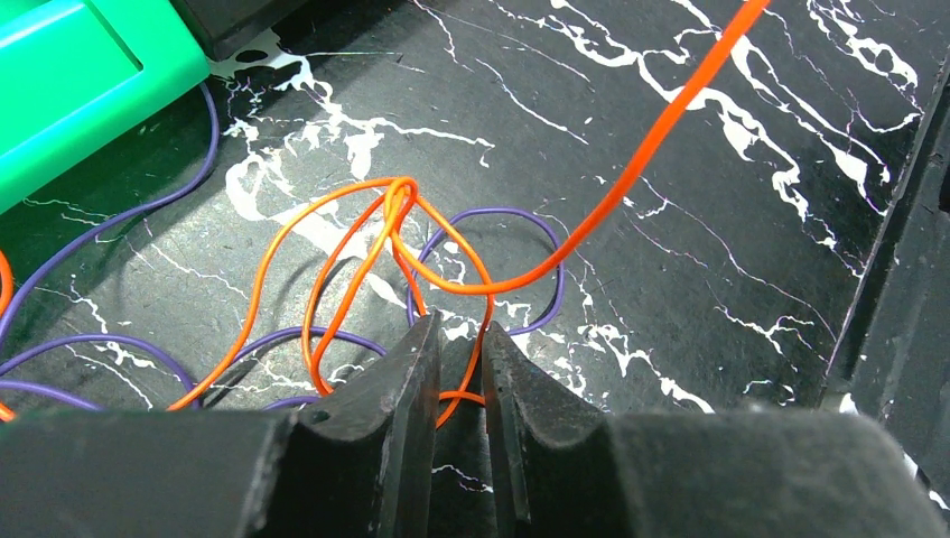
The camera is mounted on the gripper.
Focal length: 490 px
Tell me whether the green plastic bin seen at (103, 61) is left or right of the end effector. Going by the photo, left.
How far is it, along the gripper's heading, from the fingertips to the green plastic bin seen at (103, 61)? 3.0 centimetres forward.
